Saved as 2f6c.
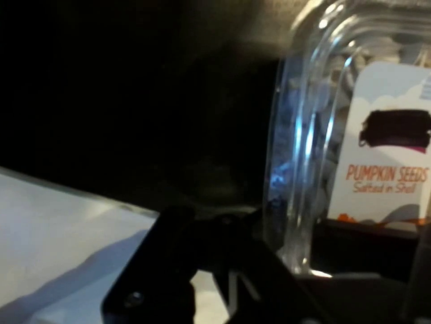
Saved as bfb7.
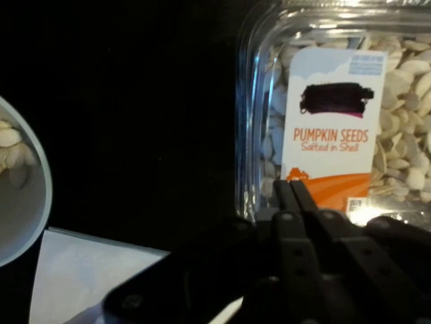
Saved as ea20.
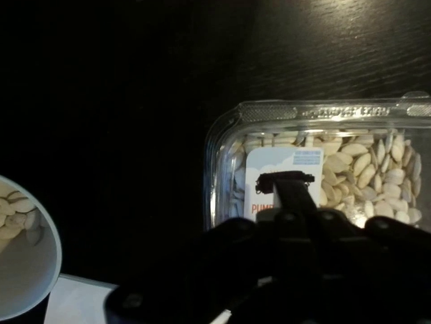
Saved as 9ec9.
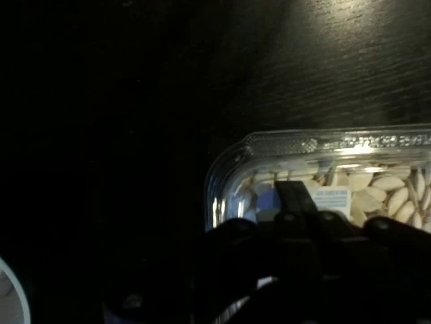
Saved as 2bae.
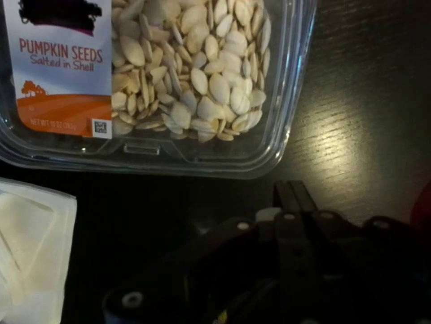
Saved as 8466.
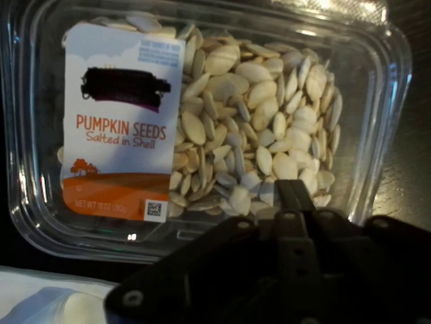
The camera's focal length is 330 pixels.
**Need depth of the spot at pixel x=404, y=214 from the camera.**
about 25.1 cm

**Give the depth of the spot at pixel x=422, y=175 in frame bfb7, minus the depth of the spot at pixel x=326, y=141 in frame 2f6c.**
8.4 cm

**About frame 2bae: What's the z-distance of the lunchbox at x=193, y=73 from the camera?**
about 20.7 cm

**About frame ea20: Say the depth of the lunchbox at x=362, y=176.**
about 24.6 cm

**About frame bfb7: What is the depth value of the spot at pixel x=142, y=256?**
about 26.4 cm

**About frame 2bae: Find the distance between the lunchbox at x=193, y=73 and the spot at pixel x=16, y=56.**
about 9.5 cm

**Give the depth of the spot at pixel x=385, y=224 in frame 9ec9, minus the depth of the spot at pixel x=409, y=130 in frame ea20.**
-13.0 cm

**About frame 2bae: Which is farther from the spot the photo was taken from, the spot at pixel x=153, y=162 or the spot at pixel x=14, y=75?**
the spot at pixel x=153, y=162

